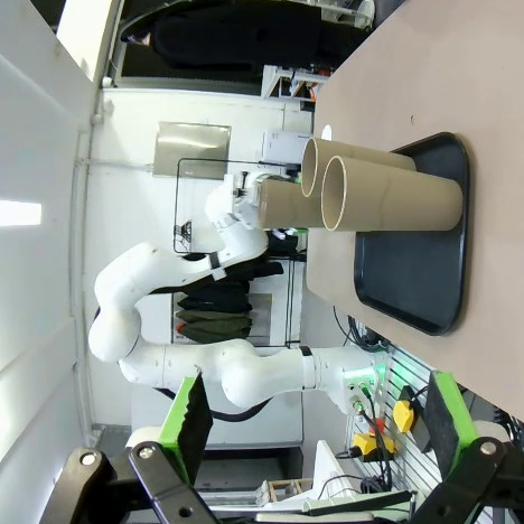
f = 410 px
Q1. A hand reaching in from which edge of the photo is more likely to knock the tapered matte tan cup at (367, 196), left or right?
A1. right

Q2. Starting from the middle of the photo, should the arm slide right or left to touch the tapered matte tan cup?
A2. right

